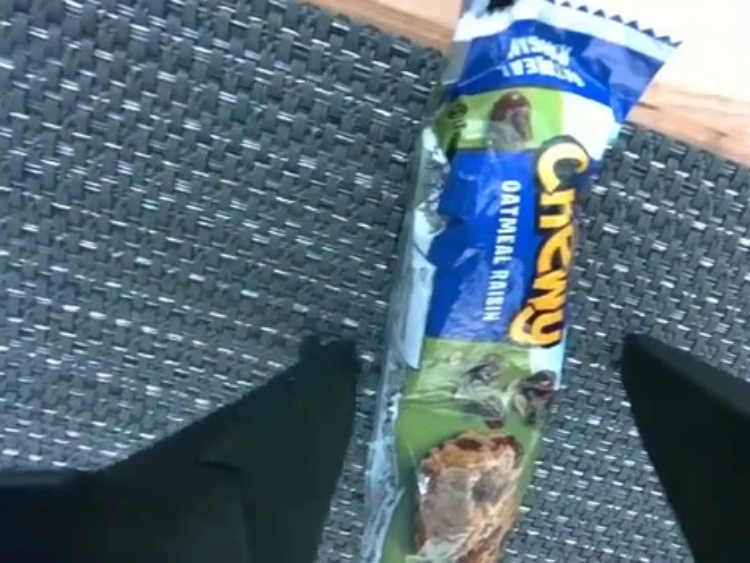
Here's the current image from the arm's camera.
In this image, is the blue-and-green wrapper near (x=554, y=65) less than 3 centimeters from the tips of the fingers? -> No.
